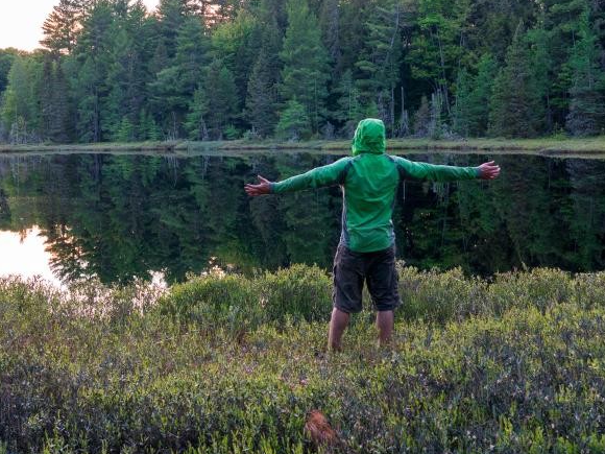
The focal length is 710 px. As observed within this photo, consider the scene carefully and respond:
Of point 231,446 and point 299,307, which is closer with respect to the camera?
point 231,446

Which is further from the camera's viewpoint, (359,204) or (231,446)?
(359,204)

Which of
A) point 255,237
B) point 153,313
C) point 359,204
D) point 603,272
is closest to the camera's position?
point 359,204

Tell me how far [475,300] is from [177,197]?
2244 centimetres

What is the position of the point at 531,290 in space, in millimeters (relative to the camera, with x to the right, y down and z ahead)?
(3346, 910, 11019)

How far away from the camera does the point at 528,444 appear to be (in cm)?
462

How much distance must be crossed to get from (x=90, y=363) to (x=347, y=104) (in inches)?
2735

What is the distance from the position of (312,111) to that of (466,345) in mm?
71985

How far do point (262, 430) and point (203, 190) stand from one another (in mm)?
29460

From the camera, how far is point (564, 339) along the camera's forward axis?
765cm

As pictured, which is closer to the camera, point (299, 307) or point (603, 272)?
point (299, 307)

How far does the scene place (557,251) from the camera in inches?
705

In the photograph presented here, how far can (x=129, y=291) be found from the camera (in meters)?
11.6

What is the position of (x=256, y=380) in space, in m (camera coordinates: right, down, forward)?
(-0.41, 1.29, 6.19)

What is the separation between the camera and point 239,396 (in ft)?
19.0

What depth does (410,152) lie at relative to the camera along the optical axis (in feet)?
197

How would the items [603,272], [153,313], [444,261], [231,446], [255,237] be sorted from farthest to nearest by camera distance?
1. [255,237]
2. [444,261]
3. [603,272]
4. [153,313]
5. [231,446]

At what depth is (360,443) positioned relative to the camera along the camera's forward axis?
4.86m

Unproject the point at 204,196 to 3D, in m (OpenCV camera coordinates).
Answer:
(-4.40, -1.37, 31.58)

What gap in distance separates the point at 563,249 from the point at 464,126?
171ft

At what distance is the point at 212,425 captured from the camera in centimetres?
539

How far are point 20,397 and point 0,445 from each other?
39.8 inches

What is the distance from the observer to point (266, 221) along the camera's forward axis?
23836 millimetres
